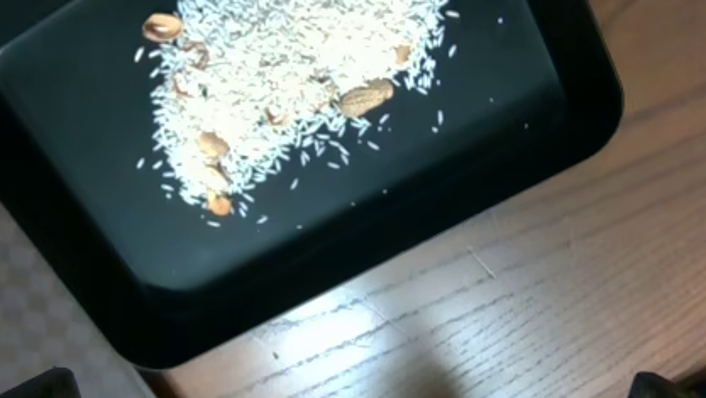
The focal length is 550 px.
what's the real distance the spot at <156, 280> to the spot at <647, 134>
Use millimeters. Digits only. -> 278
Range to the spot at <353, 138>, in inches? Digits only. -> 11.2
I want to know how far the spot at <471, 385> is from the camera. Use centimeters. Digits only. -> 33.4
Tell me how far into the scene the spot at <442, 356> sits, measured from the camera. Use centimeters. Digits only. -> 32.7
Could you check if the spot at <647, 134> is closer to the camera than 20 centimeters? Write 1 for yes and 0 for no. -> 0
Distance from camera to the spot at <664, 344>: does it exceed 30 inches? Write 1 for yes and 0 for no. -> 0
